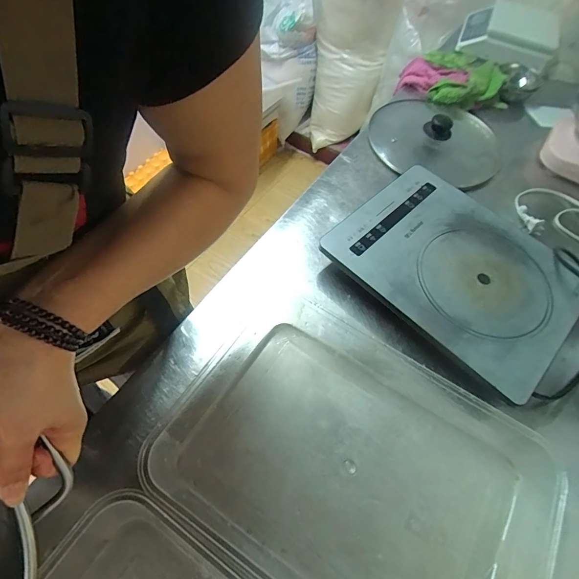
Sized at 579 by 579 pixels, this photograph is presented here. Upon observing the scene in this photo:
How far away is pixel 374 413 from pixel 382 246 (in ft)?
0.813

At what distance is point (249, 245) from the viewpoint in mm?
1666

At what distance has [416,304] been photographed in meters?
0.512

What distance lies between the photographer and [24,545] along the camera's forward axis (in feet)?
0.811

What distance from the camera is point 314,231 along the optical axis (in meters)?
0.643

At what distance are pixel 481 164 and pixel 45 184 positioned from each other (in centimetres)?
82.4

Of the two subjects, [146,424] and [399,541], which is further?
[146,424]

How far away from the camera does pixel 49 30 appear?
0.497 feet

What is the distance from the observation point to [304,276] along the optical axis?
1.947 ft

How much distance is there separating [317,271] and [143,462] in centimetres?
36.1

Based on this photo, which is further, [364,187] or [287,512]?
[364,187]

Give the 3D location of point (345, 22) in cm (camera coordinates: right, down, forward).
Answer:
(23.5, -111.0, 152.1)

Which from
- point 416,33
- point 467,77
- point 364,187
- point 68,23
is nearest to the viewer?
point 68,23

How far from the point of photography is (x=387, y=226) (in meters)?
0.587

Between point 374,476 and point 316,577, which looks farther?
point 374,476

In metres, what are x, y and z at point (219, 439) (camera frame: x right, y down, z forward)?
(-0.087, 0.186, 0.451)

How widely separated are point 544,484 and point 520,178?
0.612 meters

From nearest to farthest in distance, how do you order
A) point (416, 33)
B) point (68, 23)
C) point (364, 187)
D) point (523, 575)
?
point (68, 23) → point (523, 575) → point (364, 187) → point (416, 33)

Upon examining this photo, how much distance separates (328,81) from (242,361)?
163.4 cm

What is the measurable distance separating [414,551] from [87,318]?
16.50 inches

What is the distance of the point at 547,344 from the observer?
1.647 feet

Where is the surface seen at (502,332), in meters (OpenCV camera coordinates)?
(0.293, 0.059, 0.503)

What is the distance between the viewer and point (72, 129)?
0.179 metres
